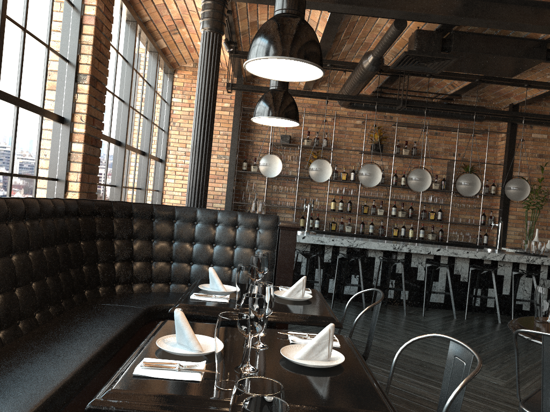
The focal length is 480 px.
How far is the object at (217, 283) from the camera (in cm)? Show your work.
Endpoints: (209, 267), (236, 291)
Actual size: about 21.5 cm
Size in pixels = sqrt((236 - 209)^2 + (291 - 267)^2) = 36 px
Distance = focal length * actual size / size in pixels = 480 * 21.5 / 36 = 286.7 cm
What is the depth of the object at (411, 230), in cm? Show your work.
Endpoints: (411, 223), (410, 238)
Actual size: about 28.9 cm
Size in pixels = sqrt((411 - 410)^2 + (238 - 223)^2) = 15 px
Distance = focal length * actual size / size in pixels = 480 * 28.9 / 15 = 924.8 cm
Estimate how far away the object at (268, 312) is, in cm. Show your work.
Endpoints: (272, 284), (257, 350)
Actual size: about 25.8 cm
Size in pixels = sqrt((272 - 257)^2 + (350 - 284)^2) = 68 px
Distance = focal length * actual size / size in pixels = 480 * 25.8 / 68 = 182.1 cm
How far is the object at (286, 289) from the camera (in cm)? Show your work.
Endpoints: (274, 291), (311, 291)
Actual size: about 24.2 cm
Size in pixels = 311 - 274 = 37 px
Distance = focal length * actual size / size in pixels = 480 * 24.2 / 37 = 313.9 cm
